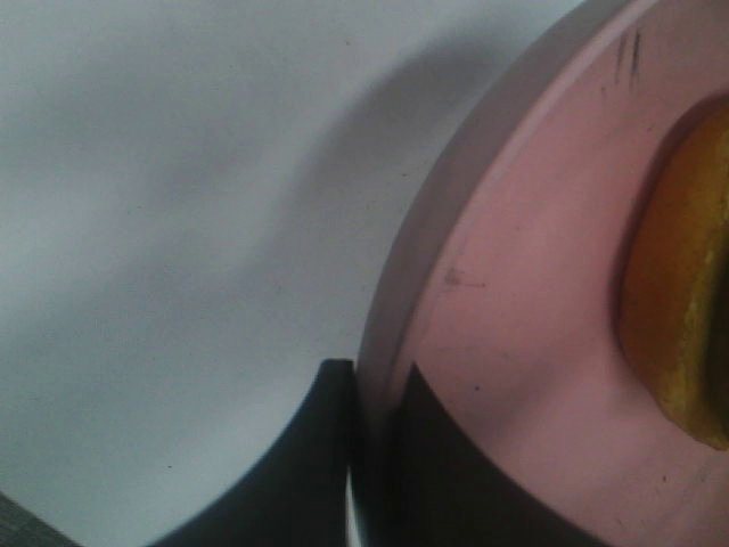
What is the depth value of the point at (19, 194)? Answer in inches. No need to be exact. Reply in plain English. The point at (19, 194) appears at a camera distance of 7 in.
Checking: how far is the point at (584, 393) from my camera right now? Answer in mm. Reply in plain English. Along the camera's viewing axis, the point at (584, 393) is 144 mm out.
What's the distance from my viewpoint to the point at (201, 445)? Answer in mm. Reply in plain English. The camera sees the point at (201, 445) at a depth of 226 mm.
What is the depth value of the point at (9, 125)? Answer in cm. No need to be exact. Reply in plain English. The range from the camera to the point at (9, 125) is 16 cm.
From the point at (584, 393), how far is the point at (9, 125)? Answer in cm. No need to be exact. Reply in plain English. The estimated distance from the point at (9, 125) to the point at (584, 393) is 17 cm.
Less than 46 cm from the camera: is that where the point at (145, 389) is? yes
